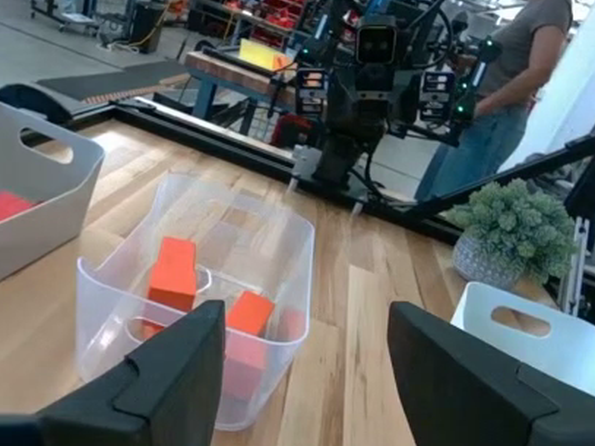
Query: Could you estimate how far the orange block at (x=173, y=280) is from the fingertips of the gripper, in m?
Result: 0.211
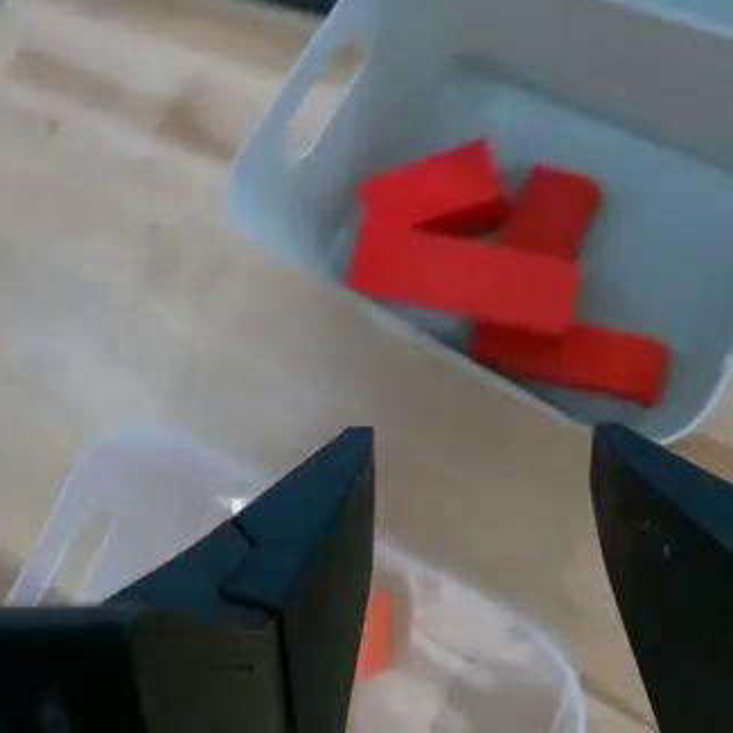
Query: Could you estimate how far the red block at (x=490, y=283) is from the fingertips of the gripper, in m?
Result: 0.185
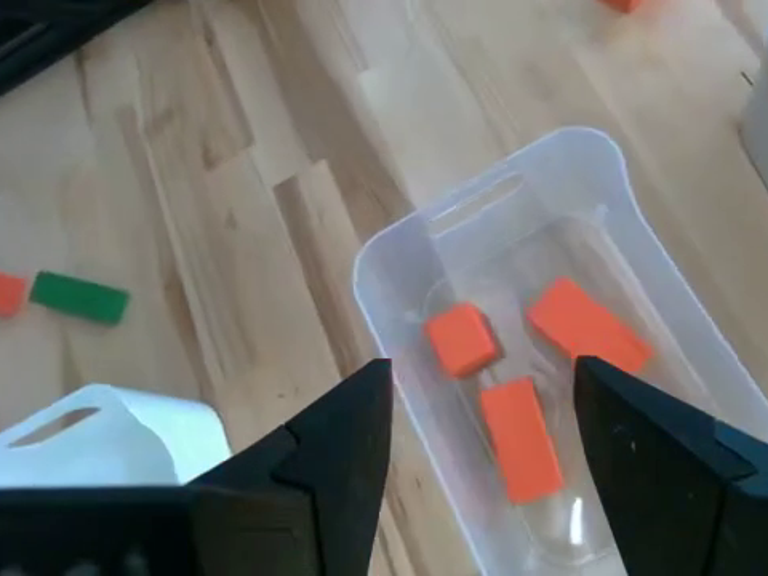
Query: Could you estimate how far the green block at (x=84, y=298) is from the fingertips of the gripper, in m?
Result: 0.385
